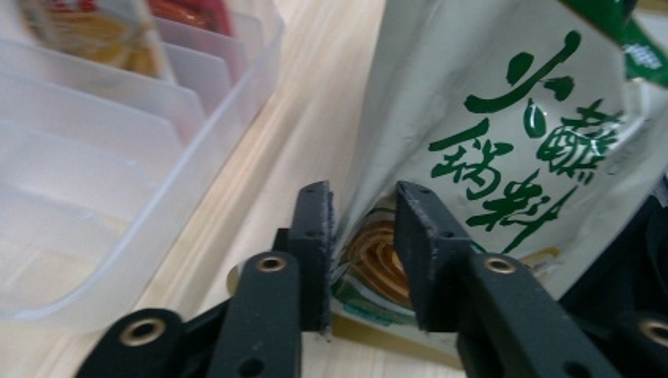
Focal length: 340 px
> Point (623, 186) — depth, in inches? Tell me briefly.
4.6 in, roughly.
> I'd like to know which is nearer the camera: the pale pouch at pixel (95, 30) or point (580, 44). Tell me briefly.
Point (580, 44) sits closer.
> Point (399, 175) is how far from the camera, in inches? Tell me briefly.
The camera is 4.0 in from point (399, 175).
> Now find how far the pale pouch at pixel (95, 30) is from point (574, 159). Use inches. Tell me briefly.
Around 8.4 in, point to point.
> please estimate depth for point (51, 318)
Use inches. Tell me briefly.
About 4.6 in.
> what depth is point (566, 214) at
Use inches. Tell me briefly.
That's 4.6 in.
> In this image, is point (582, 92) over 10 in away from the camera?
no
